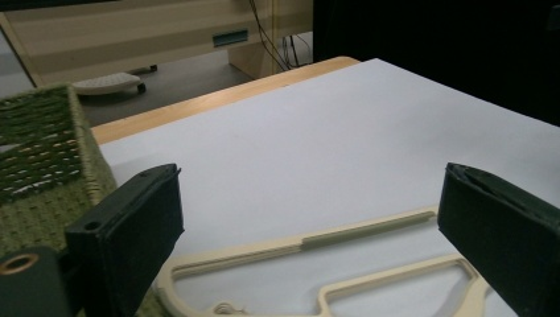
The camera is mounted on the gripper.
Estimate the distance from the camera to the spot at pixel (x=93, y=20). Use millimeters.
1162
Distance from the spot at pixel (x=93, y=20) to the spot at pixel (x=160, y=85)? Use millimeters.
746
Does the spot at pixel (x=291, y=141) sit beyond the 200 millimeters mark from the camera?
yes
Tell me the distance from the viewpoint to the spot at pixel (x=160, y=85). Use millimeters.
1904
